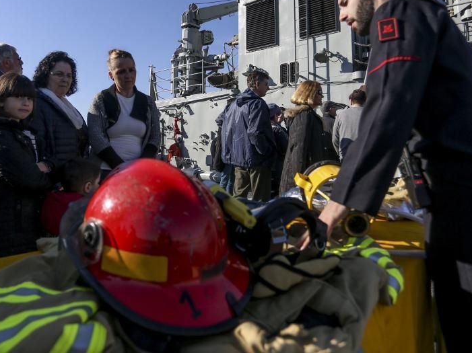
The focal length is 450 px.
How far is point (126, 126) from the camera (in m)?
2.884
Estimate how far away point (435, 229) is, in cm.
143.2
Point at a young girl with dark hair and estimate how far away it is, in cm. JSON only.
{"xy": [9, 172], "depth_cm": 201.1}
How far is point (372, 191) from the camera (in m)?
1.357
